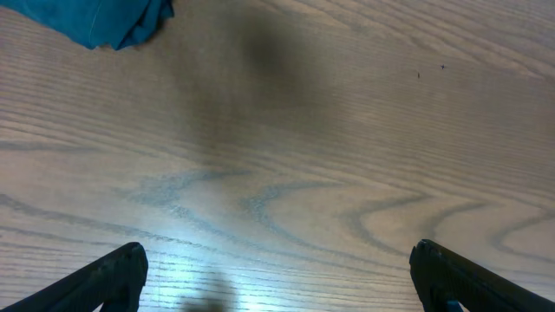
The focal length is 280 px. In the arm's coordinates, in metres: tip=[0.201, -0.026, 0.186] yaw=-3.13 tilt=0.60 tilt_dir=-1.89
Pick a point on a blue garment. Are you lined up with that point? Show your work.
Blue garment: pixel (118, 22)
Where the gripper would land if lowered vertically: (236, 209)
Gap right in the picture ≈ -0.111 m
Gap up in the picture ≈ 0.167 m
Picture right, in the arm's axes = (cos(yaw), sin(yaw)) = (cos(-3.13), sin(-3.13)) = (-1.000, -0.012)
Picture up, in the arm's axes = (-sin(yaw), cos(yaw)) = (0.012, -1.000)
Move = gap right · picture right + gap up · picture up = -0.111 · (-1.000, -0.012) + 0.167 · (0.012, -1.000) = (0.113, -0.166) m
Goal = tip + move = (0.201, -0.026) + (0.113, -0.166) = (0.314, -0.192) m
Length of the move = √(0.113² + (-0.166)²) = 0.201 m
Lined up (within 0.02 m)? 0.201 ≥ 0.02, so no
